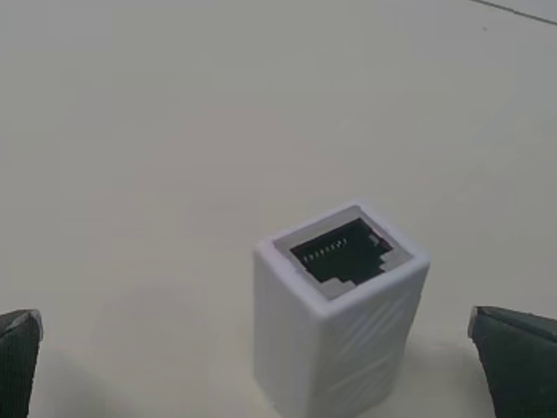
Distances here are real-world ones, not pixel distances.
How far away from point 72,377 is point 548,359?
7.8cm

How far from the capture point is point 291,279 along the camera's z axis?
92mm

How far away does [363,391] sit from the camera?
106mm

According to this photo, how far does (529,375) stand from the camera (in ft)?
0.282

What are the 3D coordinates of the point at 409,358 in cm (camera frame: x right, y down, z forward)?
(2.5, 2.8, 12.0)

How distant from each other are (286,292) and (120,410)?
40 millimetres

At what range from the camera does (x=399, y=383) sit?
0.116 meters

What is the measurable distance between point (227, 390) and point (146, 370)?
0.051 ft

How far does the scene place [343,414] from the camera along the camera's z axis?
0.352 feet

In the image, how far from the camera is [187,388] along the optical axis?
0.112 metres

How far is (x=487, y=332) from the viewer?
0.101 m

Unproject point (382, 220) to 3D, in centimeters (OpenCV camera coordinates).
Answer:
(1.6, 0.2, 10.2)

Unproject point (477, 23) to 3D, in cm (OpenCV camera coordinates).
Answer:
(6.6, -6.2, 22.5)

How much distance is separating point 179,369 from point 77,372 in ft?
0.062

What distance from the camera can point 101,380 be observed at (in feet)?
0.364

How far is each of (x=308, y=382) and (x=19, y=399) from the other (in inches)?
1.68

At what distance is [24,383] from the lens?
3.39 inches
